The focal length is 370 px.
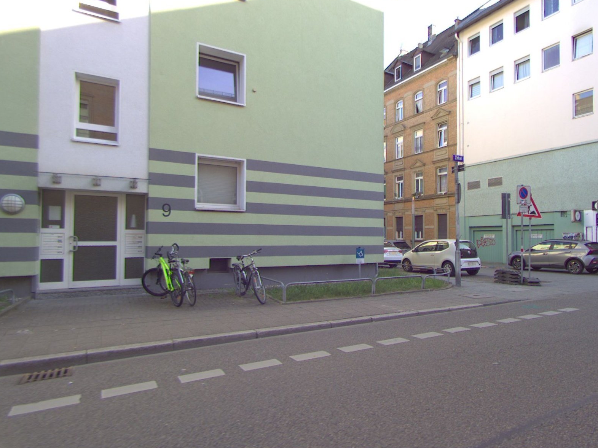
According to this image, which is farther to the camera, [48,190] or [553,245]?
[553,245]

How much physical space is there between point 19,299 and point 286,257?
5.91m

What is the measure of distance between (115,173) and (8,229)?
2223mm

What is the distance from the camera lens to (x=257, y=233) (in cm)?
1025

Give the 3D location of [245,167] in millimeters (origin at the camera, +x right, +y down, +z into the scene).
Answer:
(-1407, -1453, 10146)

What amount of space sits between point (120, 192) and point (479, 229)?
22.5m

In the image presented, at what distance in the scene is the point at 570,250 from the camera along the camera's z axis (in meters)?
15.9

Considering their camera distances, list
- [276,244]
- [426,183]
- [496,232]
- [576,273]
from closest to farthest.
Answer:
[276,244] < [576,273] < [496,232] < [426,183]

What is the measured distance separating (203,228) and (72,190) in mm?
2925

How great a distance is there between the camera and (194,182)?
31.4ft

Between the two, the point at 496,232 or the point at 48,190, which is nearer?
the point at 48,190

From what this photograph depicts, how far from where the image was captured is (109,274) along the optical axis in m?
9.02

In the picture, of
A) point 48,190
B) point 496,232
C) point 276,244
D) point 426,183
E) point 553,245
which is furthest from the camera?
point 426,183

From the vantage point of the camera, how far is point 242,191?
10082 mm

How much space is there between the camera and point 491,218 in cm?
2338

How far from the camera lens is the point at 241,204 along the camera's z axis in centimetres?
1013

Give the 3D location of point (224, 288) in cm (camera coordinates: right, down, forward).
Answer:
(-181, 153, 938)

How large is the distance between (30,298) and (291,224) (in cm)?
607

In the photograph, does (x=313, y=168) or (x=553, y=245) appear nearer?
(x=313, y=168)

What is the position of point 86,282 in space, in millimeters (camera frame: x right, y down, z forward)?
(-4812, 1287, 8850)

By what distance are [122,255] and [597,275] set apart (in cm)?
1614

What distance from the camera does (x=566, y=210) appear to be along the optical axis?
19332 millimetres

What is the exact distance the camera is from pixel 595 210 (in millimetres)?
15787
